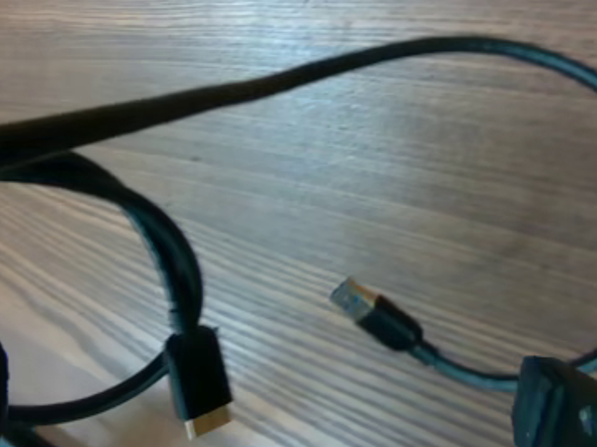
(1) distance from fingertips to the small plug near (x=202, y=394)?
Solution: about 6.1 centimeters
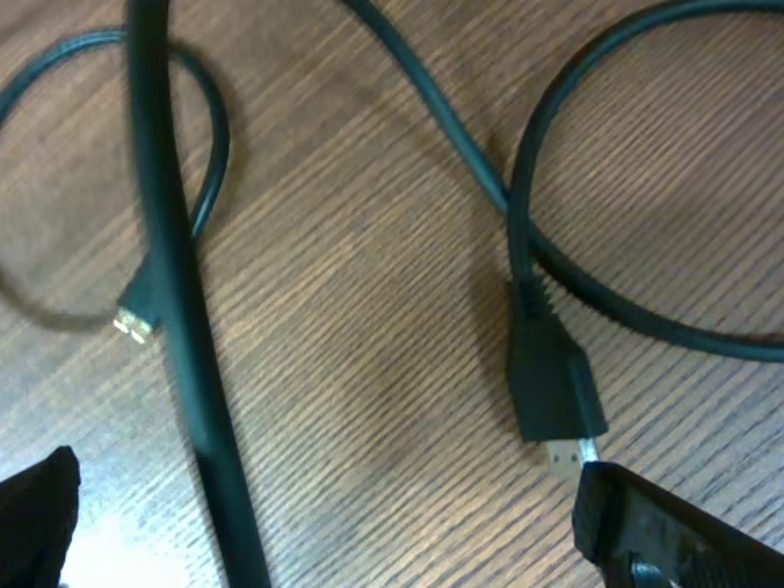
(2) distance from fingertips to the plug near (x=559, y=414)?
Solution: about 6.5 centimeters
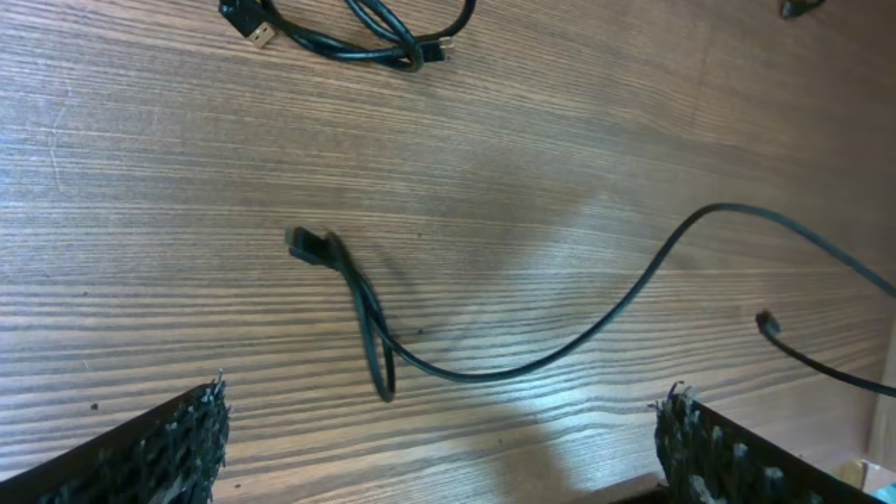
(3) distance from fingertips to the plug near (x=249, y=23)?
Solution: about 22.0 centimeters
